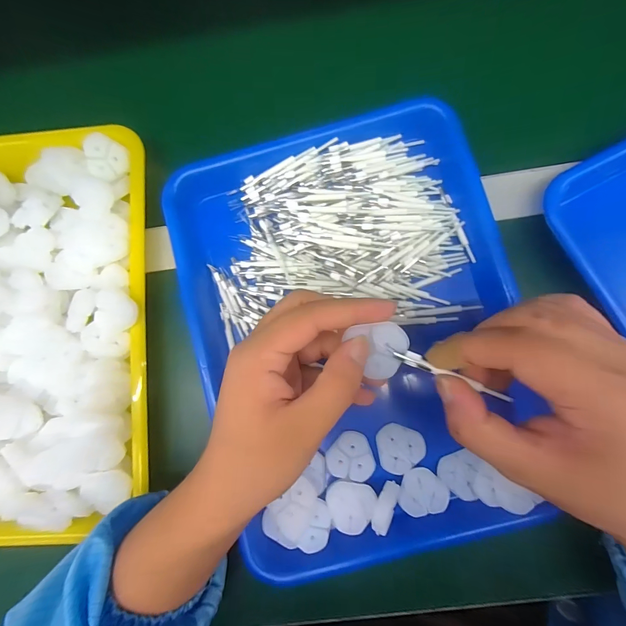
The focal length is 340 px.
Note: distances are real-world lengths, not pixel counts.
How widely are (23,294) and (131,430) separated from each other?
0.134 metres

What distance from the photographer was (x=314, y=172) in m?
0.284

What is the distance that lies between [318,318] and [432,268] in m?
0.135

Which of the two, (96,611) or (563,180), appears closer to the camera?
(96,611)

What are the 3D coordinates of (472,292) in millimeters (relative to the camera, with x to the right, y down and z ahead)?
(131, -17, 284)

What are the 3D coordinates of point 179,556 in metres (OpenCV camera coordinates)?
(-0.076, 0.139, 0.196)

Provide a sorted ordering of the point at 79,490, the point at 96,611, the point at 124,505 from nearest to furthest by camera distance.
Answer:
the point at 96,611, the point at 124,505, the point at 79,490

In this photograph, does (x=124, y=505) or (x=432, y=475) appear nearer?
(x=124, y=505)

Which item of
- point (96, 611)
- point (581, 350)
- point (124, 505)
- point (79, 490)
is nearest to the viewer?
point (581, 350)

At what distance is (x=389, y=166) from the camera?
0.275 meters

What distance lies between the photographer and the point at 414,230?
26.2 centimetres

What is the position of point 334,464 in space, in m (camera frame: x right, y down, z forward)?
(0.017, 0.119, 0.269)

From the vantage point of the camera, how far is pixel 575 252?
0.262 m

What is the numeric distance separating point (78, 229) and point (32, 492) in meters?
0.209

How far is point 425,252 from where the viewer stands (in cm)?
26.9

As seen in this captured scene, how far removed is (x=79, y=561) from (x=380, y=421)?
21.5cm

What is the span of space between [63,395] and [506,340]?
12.15 inches

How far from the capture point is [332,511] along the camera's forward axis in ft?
0.841

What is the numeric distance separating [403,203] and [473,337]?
0.450ft

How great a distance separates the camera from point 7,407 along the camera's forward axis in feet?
0.861

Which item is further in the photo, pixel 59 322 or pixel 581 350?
pixel 59 322

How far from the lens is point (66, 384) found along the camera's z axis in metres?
0.266

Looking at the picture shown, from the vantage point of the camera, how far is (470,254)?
279 millimetres
